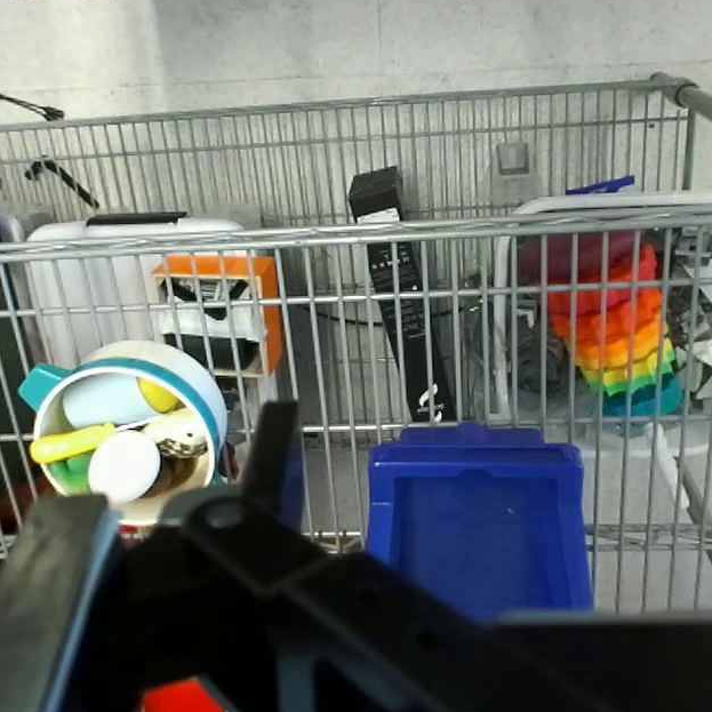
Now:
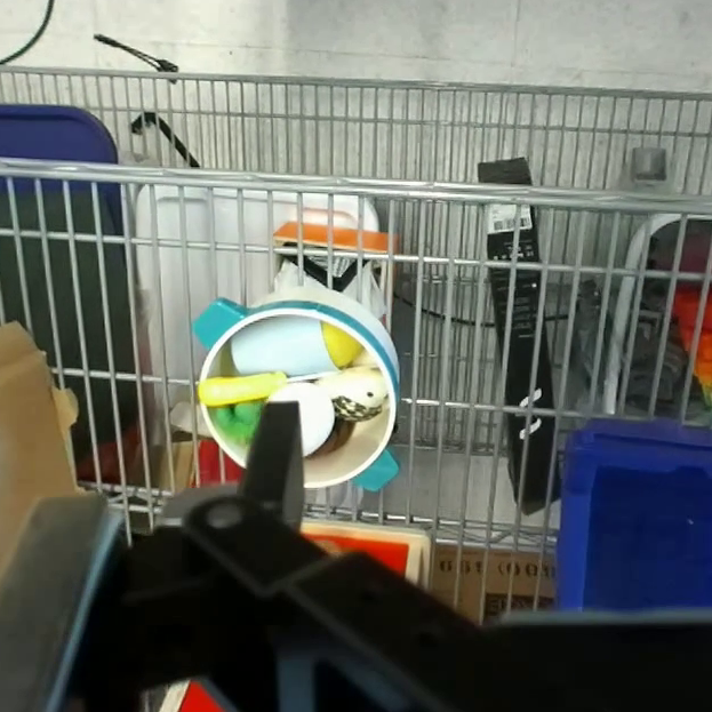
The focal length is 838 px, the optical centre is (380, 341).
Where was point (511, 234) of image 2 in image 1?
[388, 242]
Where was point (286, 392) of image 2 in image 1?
[111, 442]
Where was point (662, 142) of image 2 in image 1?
[523, 136]
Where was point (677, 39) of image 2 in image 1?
[532, 34]
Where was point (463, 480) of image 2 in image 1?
hidden
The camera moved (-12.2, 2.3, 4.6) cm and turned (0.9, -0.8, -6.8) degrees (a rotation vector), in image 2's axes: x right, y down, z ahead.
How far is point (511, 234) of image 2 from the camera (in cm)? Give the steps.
Match in image 1: (388, 242)
Lens distortion: small
Without the rotation = (388, 242) rotated by (-0.9, 0.8, 6.8) degrees = (411, 258)
Shift in x = 411 - 511 = -100 px
Pixels from centre = 411 - 380 = 31 px
Depth = (focal length * move right - pixels from centre * move ahead) / shift = (838 * (-12.2) - 31 * 4.6) / (-100) = (-10223.6 - 142.6) / (-100) = -10366.2 / (-100) = 103.7 cm
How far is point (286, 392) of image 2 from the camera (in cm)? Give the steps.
Match in image 1: (111, 442)
Lens distortion: small
Without the rotation = (111, 442) rotated by (-0.9, 0.8, 6.8) degrees = (113, 423)
Shift in x = 113 - 286 = -173 px
Pixels from centre = 113 - 380 = -267 px
Depth = (focal length * move right - pixels from centre * move ahead) / shift = (838 * (-12.2) - (-267) * 4.6) / (-173) = (-10223.6 - (-1228.2)) / (-173) = -8995.4 / (-173) = 52.0 cm
